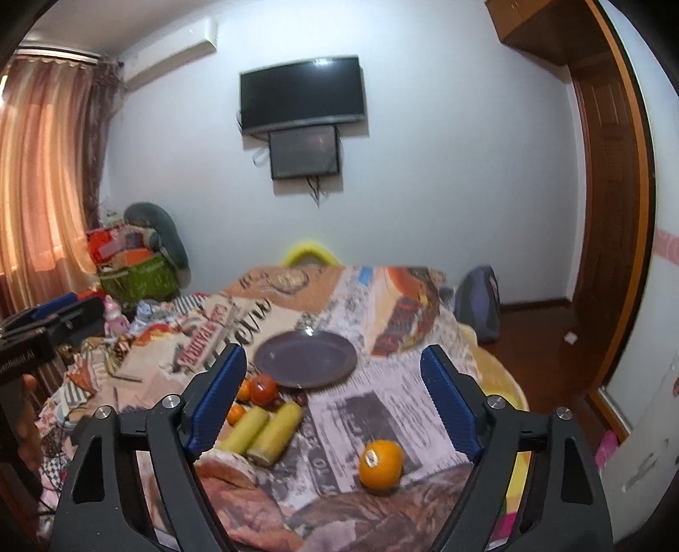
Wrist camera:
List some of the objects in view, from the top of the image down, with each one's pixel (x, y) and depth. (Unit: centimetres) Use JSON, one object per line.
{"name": "black flat-screen television", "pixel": [329, 90], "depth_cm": 120.1}
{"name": "black flat-screen television", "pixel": [312, 151], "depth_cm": 132.4}
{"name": "green storage bag", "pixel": [153, 277], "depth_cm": 142.9}
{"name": "dark blue backpack", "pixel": [477, 299], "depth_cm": 136.6}
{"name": "pink plush toy", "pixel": [116, 324], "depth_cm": 82.4}
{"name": "gray round plate", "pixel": [308, 358], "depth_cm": 49.2}
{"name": "red tomato", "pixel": [263, 389], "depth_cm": 36.4}
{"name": "orange fruit", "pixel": [243, 395], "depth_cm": 38.2}
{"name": "orange fruit", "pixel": [237, 411], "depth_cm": 33.7}
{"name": "orange fruit", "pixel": [381, 462], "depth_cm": 23.1}

